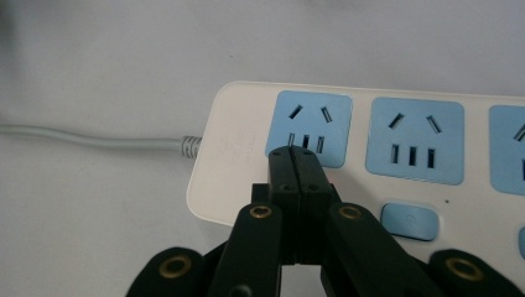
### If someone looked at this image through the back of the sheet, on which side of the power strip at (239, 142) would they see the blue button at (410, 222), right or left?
left

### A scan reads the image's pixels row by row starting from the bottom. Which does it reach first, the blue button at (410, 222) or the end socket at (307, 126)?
the blue button

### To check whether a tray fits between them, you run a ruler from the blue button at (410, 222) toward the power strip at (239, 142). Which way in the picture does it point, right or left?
left

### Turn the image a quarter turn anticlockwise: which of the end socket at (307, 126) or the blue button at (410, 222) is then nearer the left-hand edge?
the end socket

